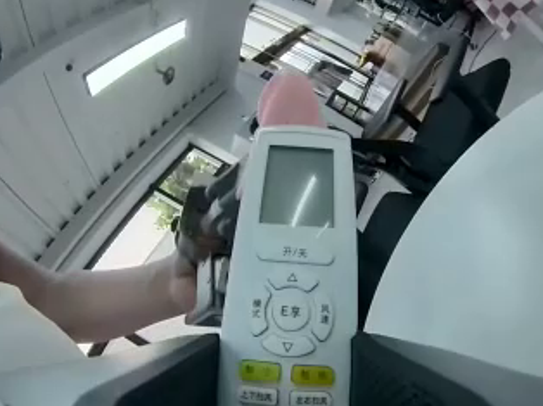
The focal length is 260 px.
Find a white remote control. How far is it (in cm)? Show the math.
Location: (287, 325)
Opposite edges: (226, 295), (355, 307)
Size in the image = sqrt((355 - 226)**2 + (307 - 295)**2) = 130 px
Real size ~ 4.8 cm
Distance = focal length * real size / size in the image = 260 * 4.8 / 130 = 9.6 cm
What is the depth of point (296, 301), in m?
0.09
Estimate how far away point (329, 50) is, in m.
4.98
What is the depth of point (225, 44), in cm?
372.8
